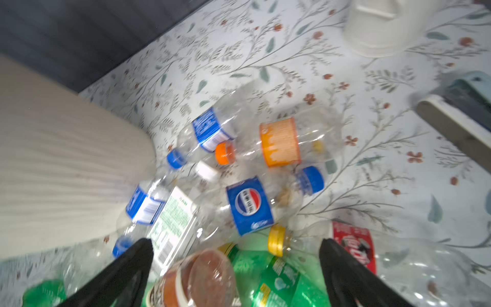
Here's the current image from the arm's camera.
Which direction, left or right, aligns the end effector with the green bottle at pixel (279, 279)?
right
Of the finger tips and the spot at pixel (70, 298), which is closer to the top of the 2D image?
the finger tips
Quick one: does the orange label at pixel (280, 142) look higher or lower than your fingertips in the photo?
higher
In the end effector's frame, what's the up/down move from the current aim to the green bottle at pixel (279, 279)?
down by 10.0 cm
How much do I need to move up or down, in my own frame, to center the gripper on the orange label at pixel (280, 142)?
up by 0.6 cm
